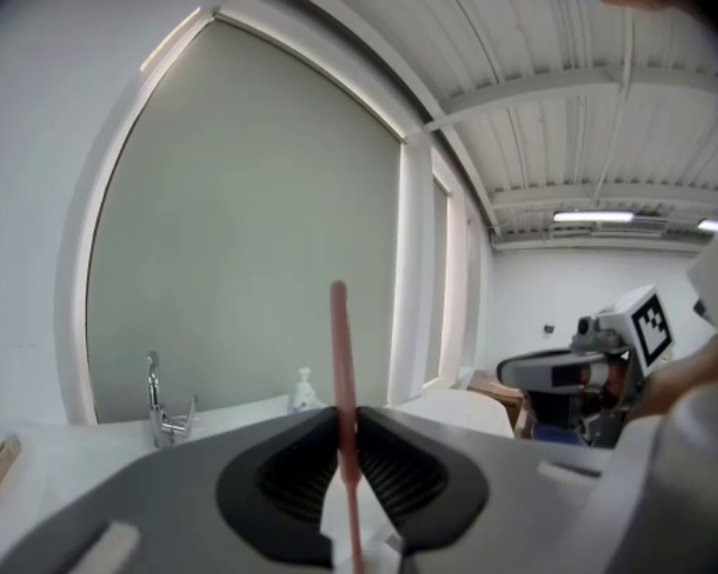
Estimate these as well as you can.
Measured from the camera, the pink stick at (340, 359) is 4.5 inches away.
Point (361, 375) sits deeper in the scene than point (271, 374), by 15.9 inches.
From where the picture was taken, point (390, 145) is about 56.2 inches away.
